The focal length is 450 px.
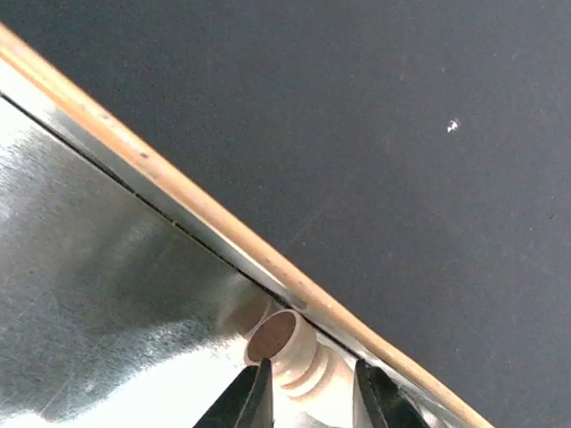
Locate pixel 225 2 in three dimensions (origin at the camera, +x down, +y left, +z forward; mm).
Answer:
(-50, 14, 108)

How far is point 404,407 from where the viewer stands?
2.70 inches

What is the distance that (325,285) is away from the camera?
4.91 inches

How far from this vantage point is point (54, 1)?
0.092 metres

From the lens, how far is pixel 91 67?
0.096m

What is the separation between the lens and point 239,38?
0.110 meters

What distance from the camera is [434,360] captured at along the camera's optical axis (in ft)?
0.485

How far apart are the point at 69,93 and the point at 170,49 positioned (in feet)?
0.081

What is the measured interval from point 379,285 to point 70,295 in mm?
84

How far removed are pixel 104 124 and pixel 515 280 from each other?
152mm

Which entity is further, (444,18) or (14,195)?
(444,18)

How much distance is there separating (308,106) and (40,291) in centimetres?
7.7

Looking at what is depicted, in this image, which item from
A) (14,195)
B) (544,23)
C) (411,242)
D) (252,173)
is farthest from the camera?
(544,23)

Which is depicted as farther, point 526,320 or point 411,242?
point 526,320

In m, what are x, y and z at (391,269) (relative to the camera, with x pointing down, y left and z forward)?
(0.017, -0.033, 0.137)

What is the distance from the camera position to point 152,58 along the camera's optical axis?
10.1 centimetres

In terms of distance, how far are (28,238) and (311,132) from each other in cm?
7.1

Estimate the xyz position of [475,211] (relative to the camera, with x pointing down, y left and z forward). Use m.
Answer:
(-0.001, -0.067, 0.153)

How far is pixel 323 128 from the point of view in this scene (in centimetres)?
12.2

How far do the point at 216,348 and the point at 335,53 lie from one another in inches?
3.31

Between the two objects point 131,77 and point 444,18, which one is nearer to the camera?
point 131,77

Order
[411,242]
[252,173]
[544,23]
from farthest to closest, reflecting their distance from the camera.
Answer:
[544,23] → [411,242] → [252,173]

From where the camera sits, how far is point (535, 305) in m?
0.173
